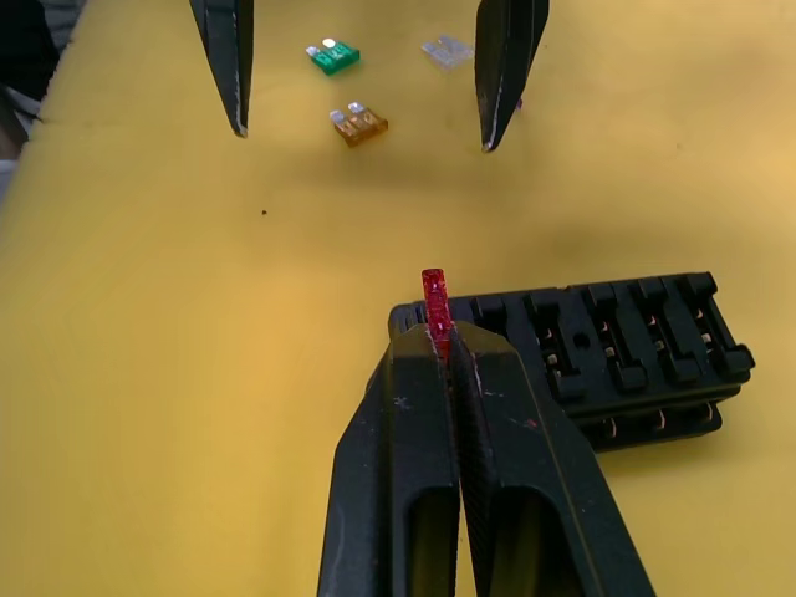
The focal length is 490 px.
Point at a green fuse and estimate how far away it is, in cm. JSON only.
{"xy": [332, 56], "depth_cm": 21.0}
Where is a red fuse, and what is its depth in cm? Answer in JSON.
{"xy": [433, 299], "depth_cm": 10.5}
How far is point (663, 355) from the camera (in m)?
0.132
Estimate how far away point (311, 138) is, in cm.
19.1
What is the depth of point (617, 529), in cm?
5.7
